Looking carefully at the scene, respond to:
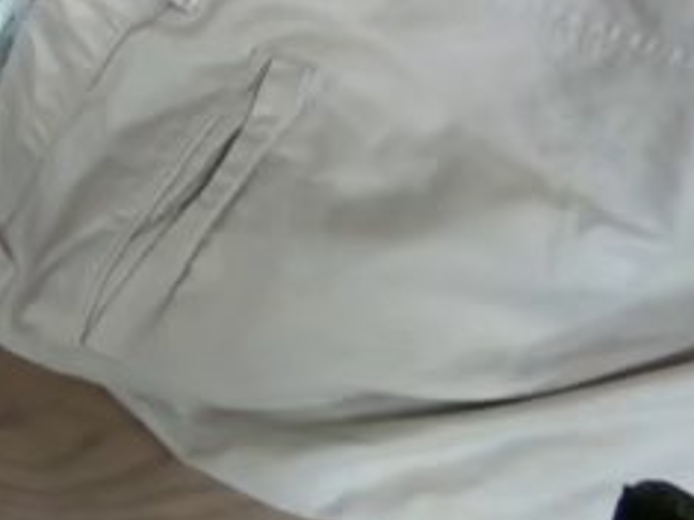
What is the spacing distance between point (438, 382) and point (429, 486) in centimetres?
4.1

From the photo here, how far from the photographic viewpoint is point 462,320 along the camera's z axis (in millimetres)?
412

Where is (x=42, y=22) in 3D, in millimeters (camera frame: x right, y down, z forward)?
(-119, -94, 359)

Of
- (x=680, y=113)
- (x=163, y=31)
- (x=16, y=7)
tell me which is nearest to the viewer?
(x=16, y=7)

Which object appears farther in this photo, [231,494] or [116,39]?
[231,494]

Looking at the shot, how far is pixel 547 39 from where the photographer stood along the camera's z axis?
41.1 centimetres

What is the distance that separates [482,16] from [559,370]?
0.148 meters

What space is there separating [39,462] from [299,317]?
0.125m

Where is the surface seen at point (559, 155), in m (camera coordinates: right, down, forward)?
(0.085, -0.044, 0.415)

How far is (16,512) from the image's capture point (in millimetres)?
395

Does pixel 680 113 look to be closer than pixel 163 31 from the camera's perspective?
No

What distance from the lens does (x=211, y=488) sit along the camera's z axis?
16.02 inches

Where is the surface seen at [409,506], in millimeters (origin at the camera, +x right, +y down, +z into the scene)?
(23, 99, 408)

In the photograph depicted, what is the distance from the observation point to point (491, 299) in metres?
0.414

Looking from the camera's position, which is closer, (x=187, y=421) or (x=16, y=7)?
(x=16, y=7)

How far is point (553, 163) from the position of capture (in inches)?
16.35

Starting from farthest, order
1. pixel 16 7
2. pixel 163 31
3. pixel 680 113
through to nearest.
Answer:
pixel 680 113 > pixel 163 31 > pixel 16 7

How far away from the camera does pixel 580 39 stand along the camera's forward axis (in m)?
0.413

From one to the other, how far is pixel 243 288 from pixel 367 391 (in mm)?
66

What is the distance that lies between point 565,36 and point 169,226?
18.0cm

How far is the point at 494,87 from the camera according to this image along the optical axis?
409mm

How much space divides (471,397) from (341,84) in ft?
0.452

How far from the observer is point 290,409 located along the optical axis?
40.5 centimetres
